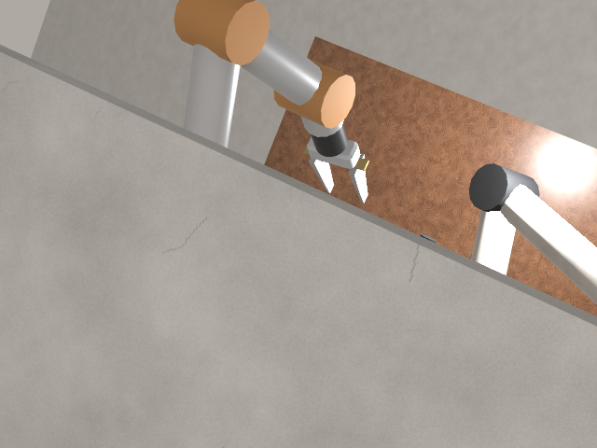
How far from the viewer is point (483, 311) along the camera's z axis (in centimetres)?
30.8

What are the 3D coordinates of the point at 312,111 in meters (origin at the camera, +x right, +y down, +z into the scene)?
(0.019, -0.152, 1.224)

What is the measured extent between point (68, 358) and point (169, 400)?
4.7 centimetres

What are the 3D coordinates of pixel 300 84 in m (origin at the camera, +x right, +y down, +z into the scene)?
(0.003, -0.183, 1.186)

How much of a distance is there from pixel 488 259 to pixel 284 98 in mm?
558

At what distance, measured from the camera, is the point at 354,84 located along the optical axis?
1.25 meters

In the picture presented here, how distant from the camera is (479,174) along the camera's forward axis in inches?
64.39

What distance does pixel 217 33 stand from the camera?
1036 millimetres

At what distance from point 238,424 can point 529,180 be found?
1379mm

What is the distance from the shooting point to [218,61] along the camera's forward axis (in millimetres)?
1070

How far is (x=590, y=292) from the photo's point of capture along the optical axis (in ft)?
4.65

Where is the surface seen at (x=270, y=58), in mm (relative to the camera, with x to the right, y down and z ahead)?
(-34, -206, 1123)

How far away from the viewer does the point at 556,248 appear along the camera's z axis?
4.864 ft

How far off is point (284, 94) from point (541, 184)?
2.882 ft

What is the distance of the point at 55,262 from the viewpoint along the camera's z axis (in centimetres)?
36.2

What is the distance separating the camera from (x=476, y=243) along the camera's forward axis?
5.362 feet

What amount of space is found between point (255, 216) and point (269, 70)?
0.83 m

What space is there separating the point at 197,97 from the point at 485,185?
0.70m
